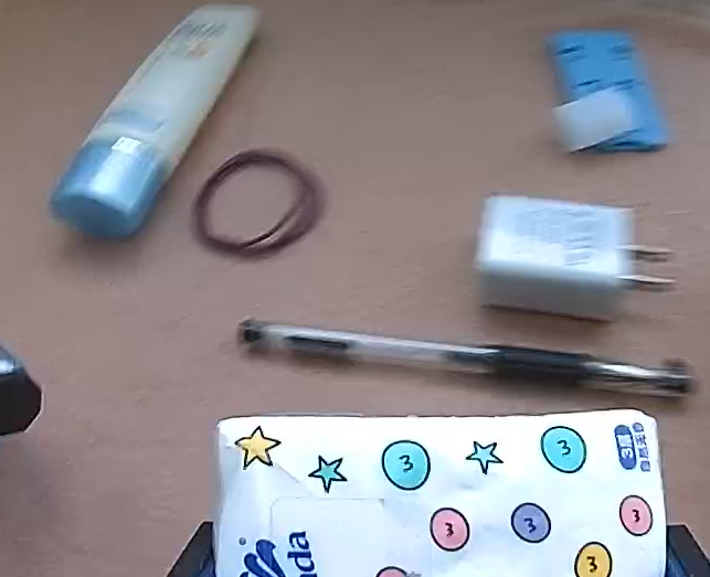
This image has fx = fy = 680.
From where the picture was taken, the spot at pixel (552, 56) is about 289 mm away.
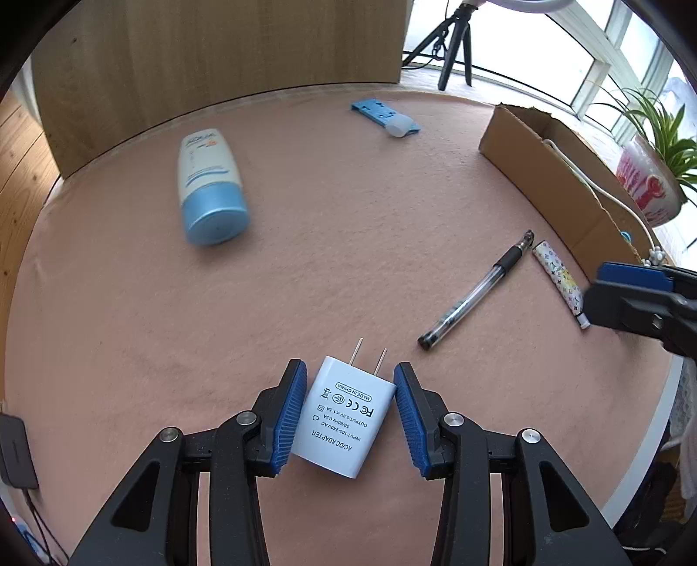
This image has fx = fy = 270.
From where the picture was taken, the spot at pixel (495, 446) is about 60 mm away.
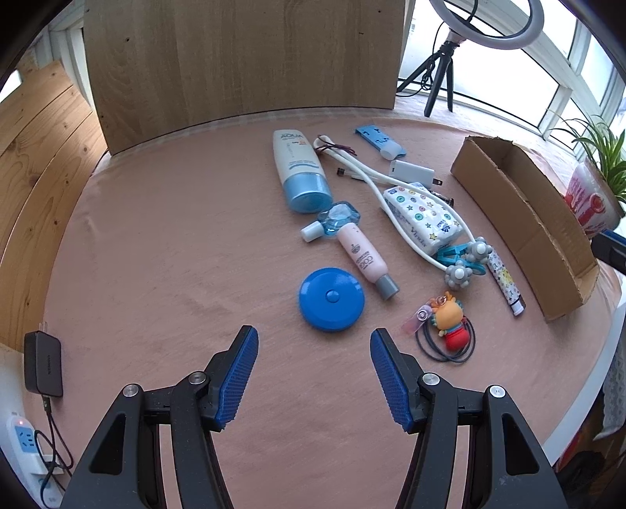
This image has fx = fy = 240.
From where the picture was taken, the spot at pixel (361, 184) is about 246 mm away.
